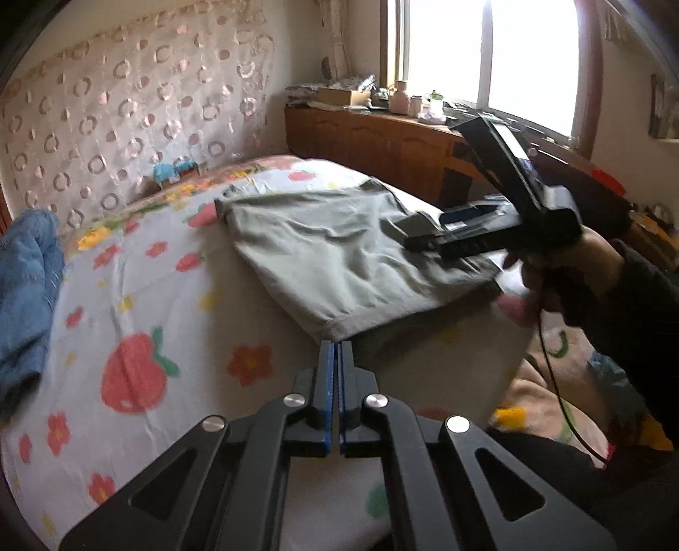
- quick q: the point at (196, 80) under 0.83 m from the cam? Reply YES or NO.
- NO
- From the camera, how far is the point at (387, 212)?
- 0.32 m
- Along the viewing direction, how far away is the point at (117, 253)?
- 0.27 m
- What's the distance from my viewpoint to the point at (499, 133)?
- 0.15 m
